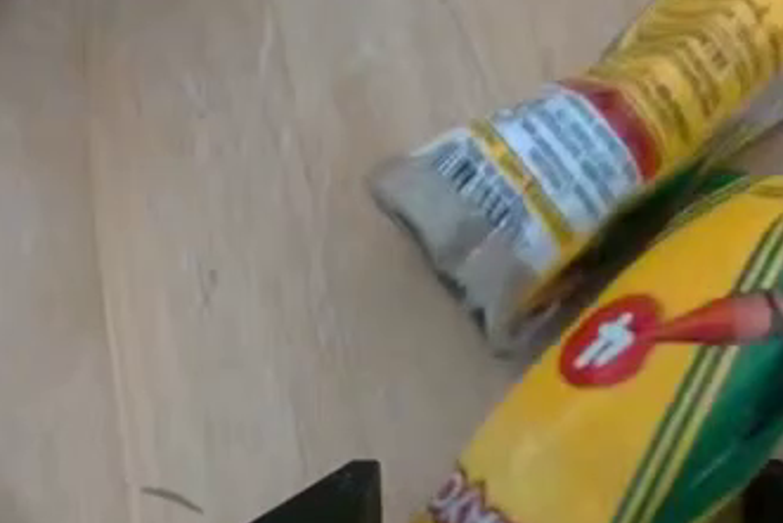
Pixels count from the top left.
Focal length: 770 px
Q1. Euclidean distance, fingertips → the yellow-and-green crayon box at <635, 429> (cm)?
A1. 2.6 cm.

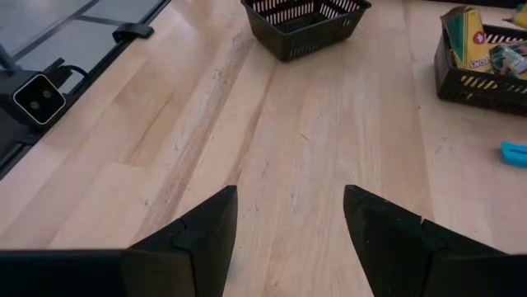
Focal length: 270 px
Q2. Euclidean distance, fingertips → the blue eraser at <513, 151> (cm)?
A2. 30.3 cm.

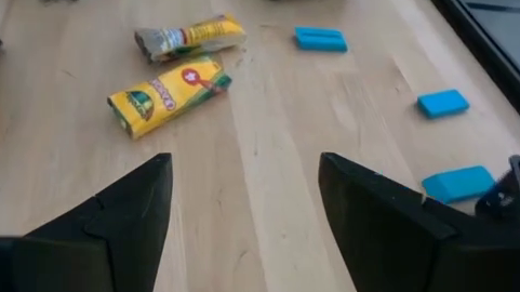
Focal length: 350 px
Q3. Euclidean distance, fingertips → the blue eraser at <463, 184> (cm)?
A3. 25.1 cm.

